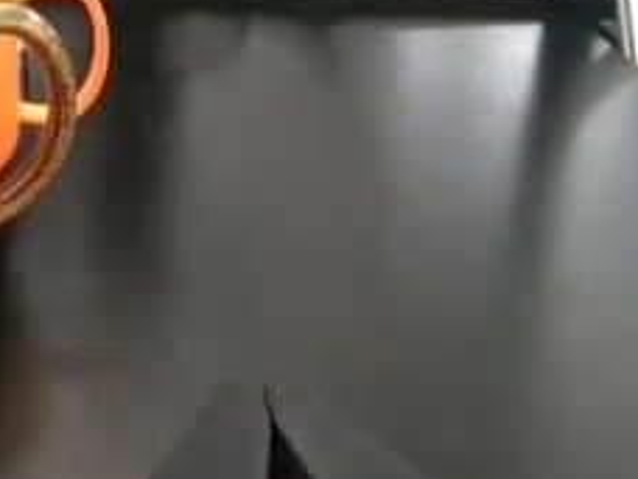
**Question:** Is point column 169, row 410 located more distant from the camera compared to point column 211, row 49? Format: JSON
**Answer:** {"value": false}

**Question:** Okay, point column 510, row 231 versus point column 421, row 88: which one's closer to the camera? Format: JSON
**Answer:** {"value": "point column 510, row 231"}

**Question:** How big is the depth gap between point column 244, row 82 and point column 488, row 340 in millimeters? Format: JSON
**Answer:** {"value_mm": 183}

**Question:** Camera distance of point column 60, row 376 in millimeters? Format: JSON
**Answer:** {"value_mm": 320}

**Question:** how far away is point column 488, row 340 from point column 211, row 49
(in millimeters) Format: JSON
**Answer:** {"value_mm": 310}

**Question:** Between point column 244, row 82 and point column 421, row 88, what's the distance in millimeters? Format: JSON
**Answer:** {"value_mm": 111}

